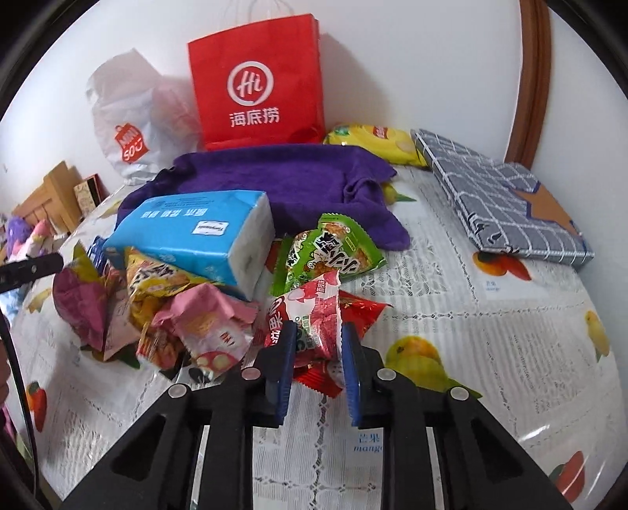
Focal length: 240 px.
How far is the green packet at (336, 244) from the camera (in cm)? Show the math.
Real span ≈ 6.5 cm
Opposite edges: (287, 257), (370, 237)
Apparent span = √((370 - 287)² + (257 - 237)²) = 85 px
Distance from the camera = focal length · real span / apparent span = 240 · 6.5 / 85 = 18.4 cm
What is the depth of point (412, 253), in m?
0.219
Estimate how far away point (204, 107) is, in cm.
33.8
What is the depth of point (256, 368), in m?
0.079
